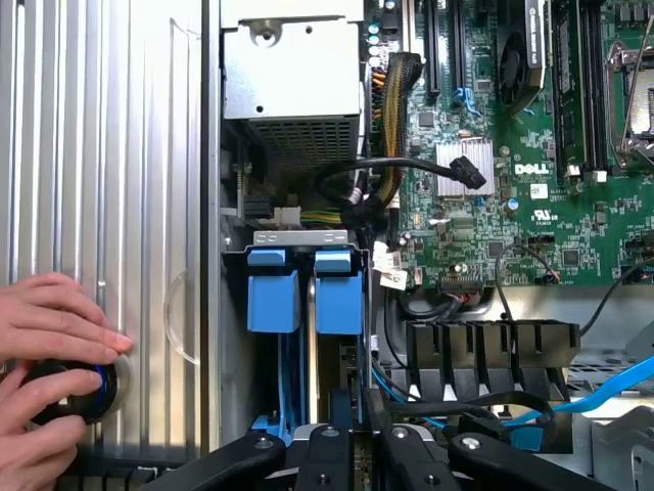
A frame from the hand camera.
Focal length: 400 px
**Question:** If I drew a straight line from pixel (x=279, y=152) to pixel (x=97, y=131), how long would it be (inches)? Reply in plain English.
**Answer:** The distance of pixel (x=279, y=152) from pixel (x=97, y=131) is about 9.3 in.

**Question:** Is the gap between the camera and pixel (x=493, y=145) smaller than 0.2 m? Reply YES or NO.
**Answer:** NO

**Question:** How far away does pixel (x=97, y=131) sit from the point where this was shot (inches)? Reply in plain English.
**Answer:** Seen from the camera, pixel (x=97, y=131) lies at a depth of 14.5 in.

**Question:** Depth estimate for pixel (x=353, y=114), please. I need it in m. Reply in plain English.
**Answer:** Relative to the camera, pixel (x=353, y=114) sits at a depth of 0.181 m.

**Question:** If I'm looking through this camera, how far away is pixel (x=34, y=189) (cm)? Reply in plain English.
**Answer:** The camera sees pixel (x=34, y=189) at a depth of 36.8 cm.

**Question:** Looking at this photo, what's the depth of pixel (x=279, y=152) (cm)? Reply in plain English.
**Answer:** The camera is separated from pixel (x=279, y=152) by 23.1 cm.

